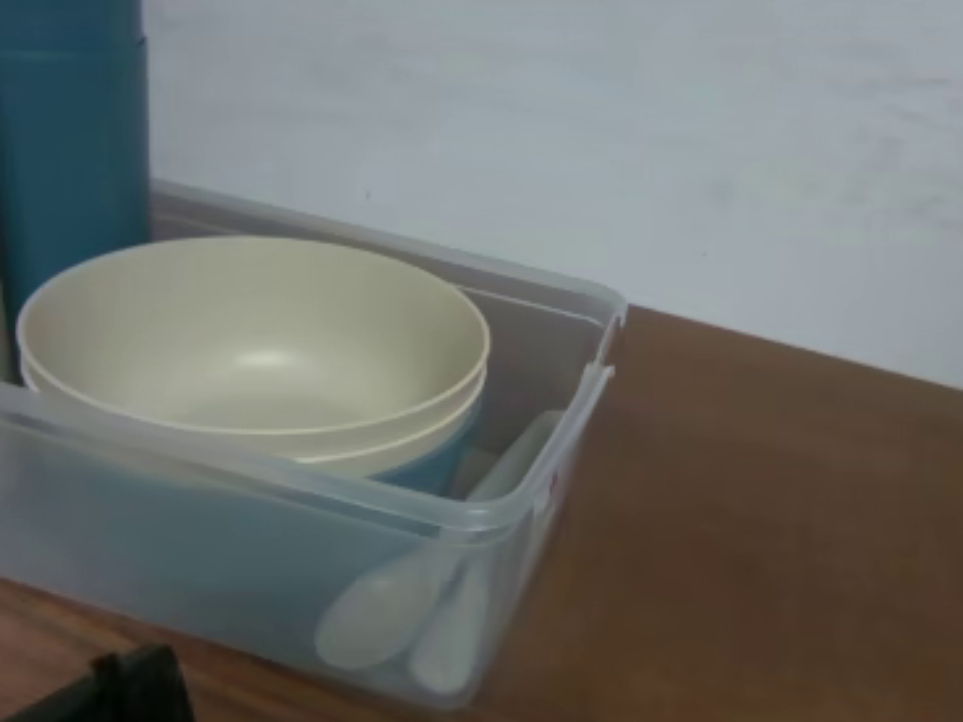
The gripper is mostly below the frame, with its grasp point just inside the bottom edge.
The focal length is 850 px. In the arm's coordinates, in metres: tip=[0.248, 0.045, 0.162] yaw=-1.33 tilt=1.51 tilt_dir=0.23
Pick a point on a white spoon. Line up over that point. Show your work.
White spoon: at (378, 613)
Spot straight below the gripper: below the picture
Offset right in the picture ~ -0.051 m
Offset up in the picture ~ 0.136 m
Picture right, in the arm's axes = (cos(yaw), sin(yaw)) = (cos(-1.33), sin(-1.33)) = (0.238, -0.971)
Picture up, in the arm's axes = (-sin(yaw), cos(yaw)) = (0.971, 0.238)
Move = offset right * picture right + offset up * picture up = -0.051 * (0.238, -0.971) + 0.136 * (0.971, 0.238) = (0.120, 0.082) m
Target = tip + move = (0.248, 0.045) + (0.120, 0.082) = (0.368, 0.127) m
Length of the move = sqrt(0.120**2 + 0.082**2) = 0.145 m
Already lined up (within 0.02 m)? 0.145 >= 0.02, so no
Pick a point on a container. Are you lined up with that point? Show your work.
Container: at (221, 548)
Spot straight below the gripper: below the picture
Offset right in the picture ~ -0.103 m
Offset up in the picture ~ 0.144 m
Picture right, in the arm's axes = (cos(yaw), sin(yaw)) = (cos(-1.33), sin(-1.33)) = (0.238, -0.971)
Picture up, in the arm's axes = (-sin(yaw), cos(yaw)) = (0.971, 0.238)
Move = offset right * picture right + offset up * picture up = -0.103 * (0.238, -0.971) + 0.144 * (0.971, 0.238) = (0.115, 0.134) m
Target = tip + move = (0.248, 0.045) + (0.115, 0.134) = (0.363, 0.179) m
Length of the move = sqrt(0.115**2 + 0.134**2) = 0.177 m
Lined up (within 0.02 m)? 0.177 >= 0.02, so no
